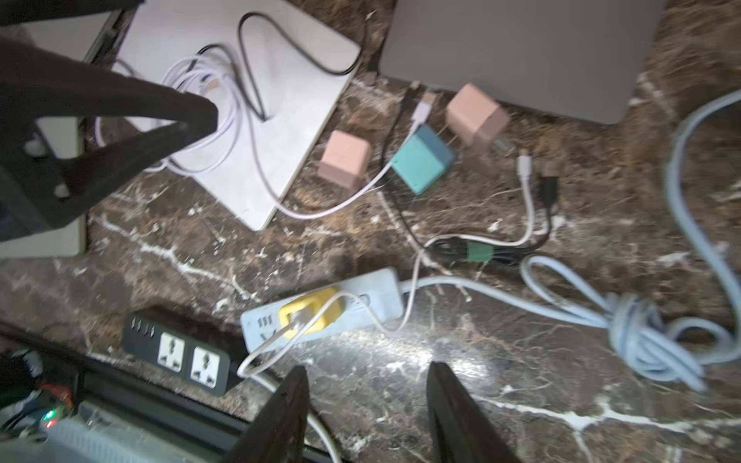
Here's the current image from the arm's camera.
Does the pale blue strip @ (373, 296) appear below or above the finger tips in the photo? above
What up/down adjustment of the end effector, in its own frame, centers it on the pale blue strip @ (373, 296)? 7.2 cm down
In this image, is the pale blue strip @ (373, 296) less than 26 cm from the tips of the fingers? yes
